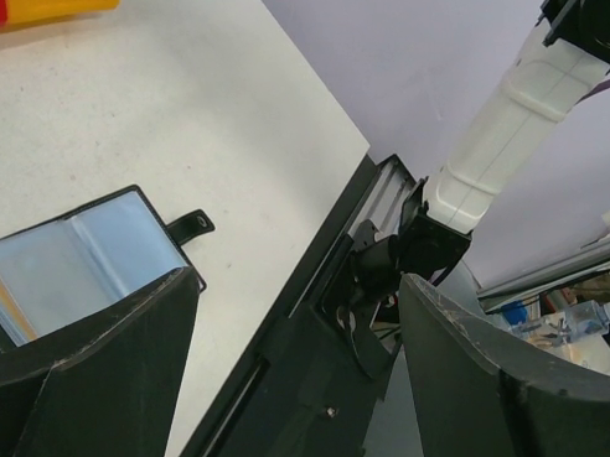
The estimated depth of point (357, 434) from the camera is 0.468 meters.
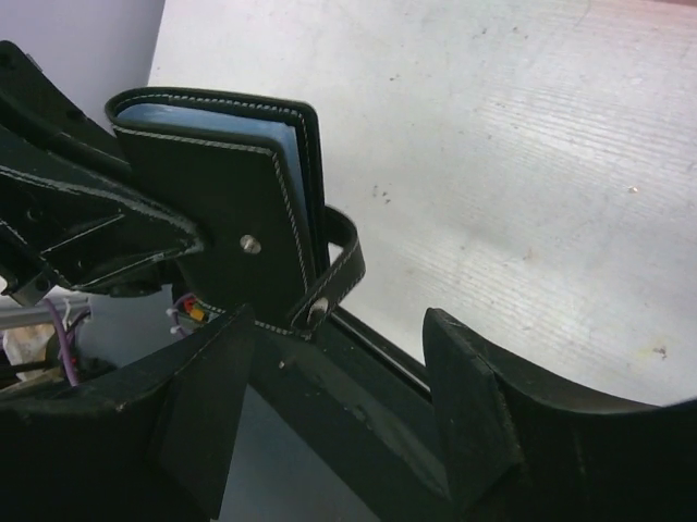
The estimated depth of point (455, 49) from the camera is 0.344 meters.
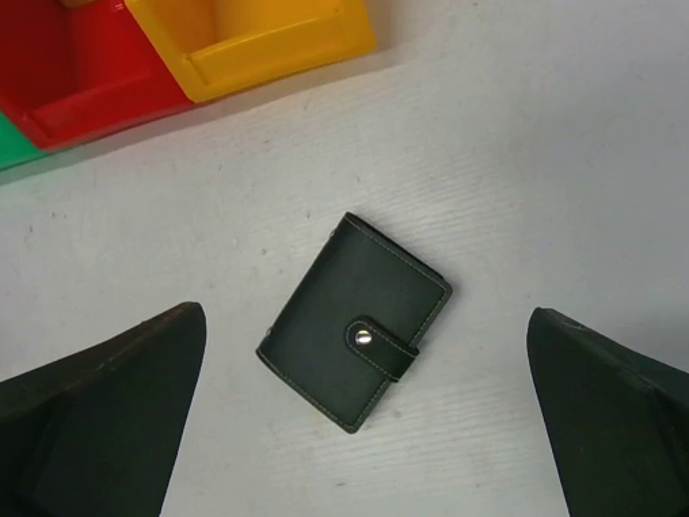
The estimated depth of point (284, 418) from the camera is 0.339 meters.
